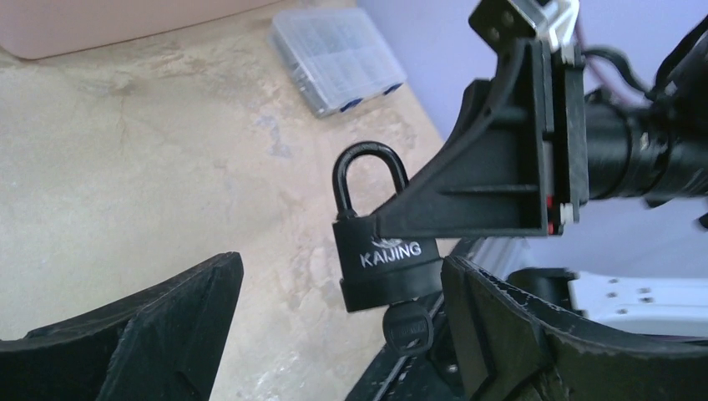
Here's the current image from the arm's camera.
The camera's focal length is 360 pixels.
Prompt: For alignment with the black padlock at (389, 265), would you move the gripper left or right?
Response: right

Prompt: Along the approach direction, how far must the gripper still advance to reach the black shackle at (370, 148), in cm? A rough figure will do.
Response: approx. 7 cm

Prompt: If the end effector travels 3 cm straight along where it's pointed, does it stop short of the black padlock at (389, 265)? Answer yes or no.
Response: no

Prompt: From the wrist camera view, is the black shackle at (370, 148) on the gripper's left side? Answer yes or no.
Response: no

